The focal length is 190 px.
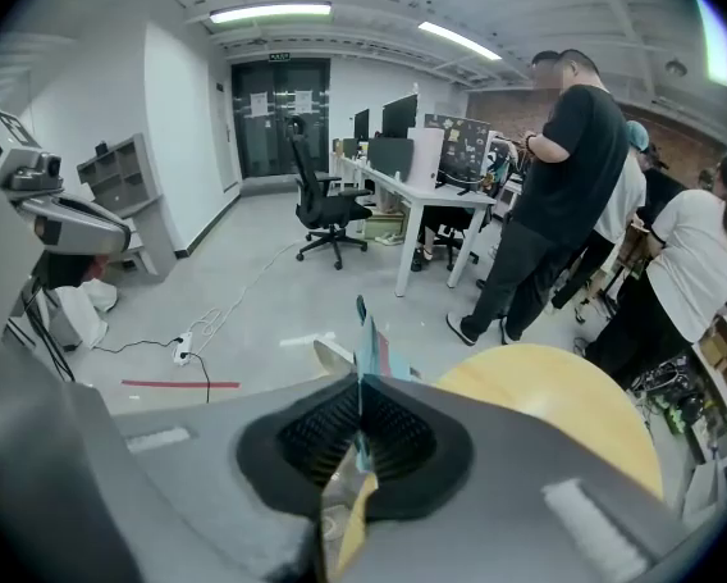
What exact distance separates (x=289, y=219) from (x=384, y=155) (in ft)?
5.432

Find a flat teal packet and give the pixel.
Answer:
(364, 342)

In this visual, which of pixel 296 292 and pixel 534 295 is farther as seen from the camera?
pixel 296 292

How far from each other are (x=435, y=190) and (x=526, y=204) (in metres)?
0.509

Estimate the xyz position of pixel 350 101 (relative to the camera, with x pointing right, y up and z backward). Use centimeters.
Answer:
(-24.3, 361.1, -274.4)

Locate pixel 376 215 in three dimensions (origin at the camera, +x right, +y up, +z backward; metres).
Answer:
(0.142, 0.785, -1.917)

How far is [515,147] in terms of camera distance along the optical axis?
114.5 cm

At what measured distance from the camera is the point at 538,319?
131.6cm

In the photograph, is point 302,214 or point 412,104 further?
point 302,214

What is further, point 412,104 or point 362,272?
point 362,272

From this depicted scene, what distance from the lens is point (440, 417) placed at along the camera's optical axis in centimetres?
6.6

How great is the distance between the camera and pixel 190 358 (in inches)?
35.14

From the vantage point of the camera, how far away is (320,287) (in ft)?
4.744

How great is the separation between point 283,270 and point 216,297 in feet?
1.894

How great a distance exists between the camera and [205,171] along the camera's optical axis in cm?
188.7

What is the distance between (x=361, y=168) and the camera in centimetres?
163.4

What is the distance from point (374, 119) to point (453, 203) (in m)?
3.577

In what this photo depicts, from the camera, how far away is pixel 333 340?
1.120 m
